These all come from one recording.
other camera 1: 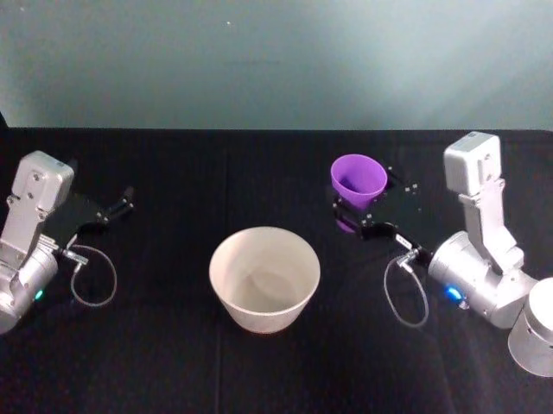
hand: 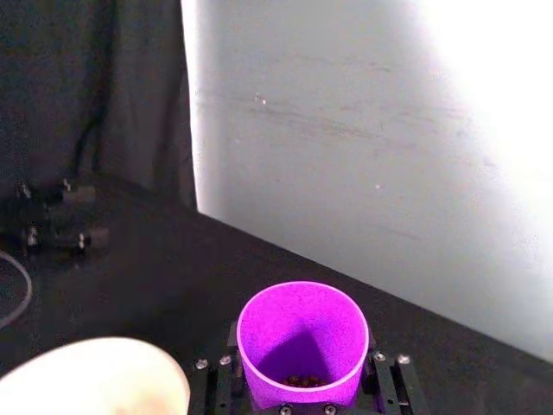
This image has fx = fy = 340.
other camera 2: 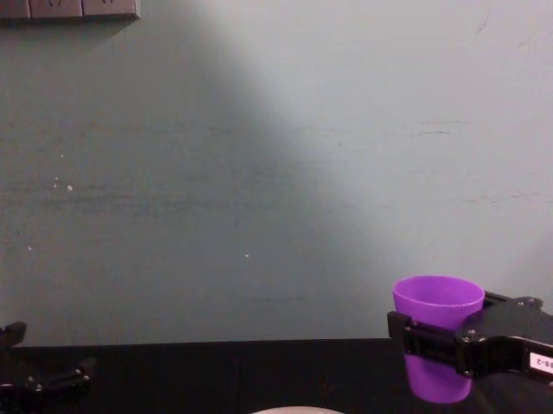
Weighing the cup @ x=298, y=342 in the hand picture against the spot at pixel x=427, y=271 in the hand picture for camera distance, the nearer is the cup @ x=298, y=342 in the hand picture.
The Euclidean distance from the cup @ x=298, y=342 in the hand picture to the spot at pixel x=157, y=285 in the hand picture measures 12.9 in.
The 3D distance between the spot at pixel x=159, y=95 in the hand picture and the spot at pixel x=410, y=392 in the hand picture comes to 35.4 in.
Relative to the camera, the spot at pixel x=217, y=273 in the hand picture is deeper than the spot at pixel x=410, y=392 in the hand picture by 14.0 in.
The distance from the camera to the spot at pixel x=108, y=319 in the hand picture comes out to 15.1 in.
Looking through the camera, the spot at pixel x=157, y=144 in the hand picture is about 36.2 in away.
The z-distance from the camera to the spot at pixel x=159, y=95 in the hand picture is 34.3 in.
